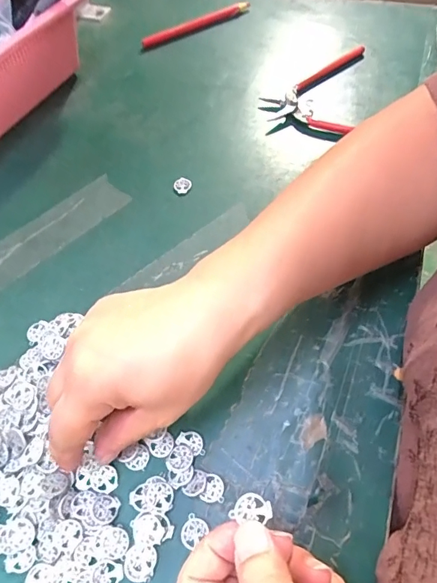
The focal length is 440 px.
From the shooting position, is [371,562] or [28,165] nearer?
[371,562]

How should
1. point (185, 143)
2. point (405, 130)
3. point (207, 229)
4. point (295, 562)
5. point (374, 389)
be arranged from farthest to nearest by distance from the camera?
point (185, 143), point (207, 229), point (374, 389), point (405, 130), point (295, 562)

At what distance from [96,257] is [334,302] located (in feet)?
0.591

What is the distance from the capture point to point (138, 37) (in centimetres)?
49.5

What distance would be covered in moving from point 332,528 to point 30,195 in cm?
34.3

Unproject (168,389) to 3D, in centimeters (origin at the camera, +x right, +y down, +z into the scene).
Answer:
(-2.4, 4.7, 21.1)

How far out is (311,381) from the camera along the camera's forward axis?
276mm

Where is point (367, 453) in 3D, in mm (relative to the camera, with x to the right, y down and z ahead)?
(86, 93, 252)

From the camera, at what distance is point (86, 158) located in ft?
1.314

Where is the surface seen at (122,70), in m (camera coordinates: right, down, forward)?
(-0.103, -0.235, 0.466)

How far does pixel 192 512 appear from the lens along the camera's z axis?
0.241 metres

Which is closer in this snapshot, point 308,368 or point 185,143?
point 308,368

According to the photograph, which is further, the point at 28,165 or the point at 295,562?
the point at 28,165

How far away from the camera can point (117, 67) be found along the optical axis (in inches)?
18.49

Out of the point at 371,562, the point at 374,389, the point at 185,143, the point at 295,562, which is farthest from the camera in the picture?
the point at 185,143

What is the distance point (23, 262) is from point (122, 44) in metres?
0.302

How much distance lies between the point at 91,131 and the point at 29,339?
0.220 m

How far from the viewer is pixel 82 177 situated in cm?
38.7

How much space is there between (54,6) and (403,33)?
0.359m

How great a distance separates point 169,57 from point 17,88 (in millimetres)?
161

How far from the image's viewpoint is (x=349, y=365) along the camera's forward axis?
282 mm

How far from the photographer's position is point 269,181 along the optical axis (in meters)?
0.371

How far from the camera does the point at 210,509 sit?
24.2 cm
